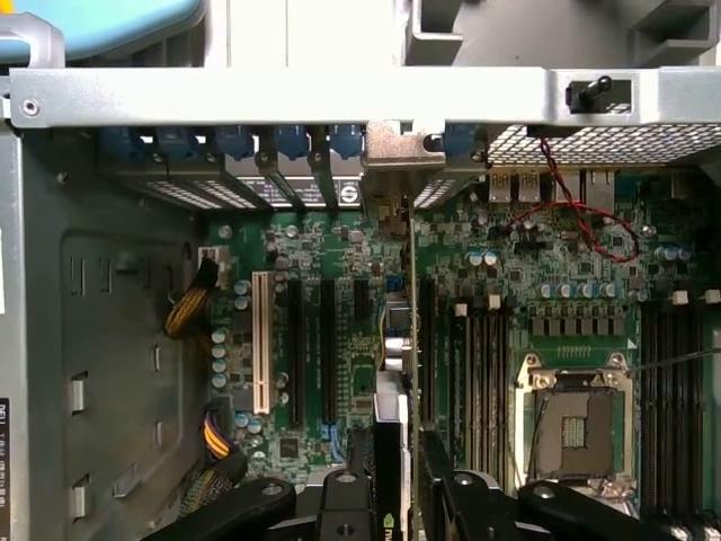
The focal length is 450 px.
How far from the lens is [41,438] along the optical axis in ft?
0.453

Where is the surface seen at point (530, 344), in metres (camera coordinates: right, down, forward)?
(0.109, 0.044, 0.282)

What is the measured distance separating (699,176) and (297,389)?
0.891 feet

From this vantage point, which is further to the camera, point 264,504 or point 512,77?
point 512,77

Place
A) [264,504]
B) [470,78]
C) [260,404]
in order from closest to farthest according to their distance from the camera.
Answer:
[264,504] → [470,78] → [260,404]

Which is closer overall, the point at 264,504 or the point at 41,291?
the point at 264,504

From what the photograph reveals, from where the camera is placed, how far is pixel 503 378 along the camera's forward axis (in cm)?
28.1

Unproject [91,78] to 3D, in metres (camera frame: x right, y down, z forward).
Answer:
(-0.077, -0.057, 0.126)

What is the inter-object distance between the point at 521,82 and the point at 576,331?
0.198 metres

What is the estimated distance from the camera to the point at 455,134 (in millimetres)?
158

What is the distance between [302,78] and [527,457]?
0.263m

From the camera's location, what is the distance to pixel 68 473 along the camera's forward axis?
0.151 metres

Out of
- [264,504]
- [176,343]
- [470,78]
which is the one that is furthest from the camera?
[176,343]

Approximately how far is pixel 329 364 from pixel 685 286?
233mm

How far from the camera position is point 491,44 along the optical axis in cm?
29.5

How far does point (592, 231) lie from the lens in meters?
0.282

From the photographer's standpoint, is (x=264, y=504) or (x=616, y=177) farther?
(x=616, y=177)

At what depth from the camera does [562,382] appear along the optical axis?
28.1 cm

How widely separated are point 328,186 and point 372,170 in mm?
74

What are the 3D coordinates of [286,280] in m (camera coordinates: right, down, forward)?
(-0.045, 0.003, 0.277)

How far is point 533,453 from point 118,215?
271 mm

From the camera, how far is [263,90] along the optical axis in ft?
0.417

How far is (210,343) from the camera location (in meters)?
0.277
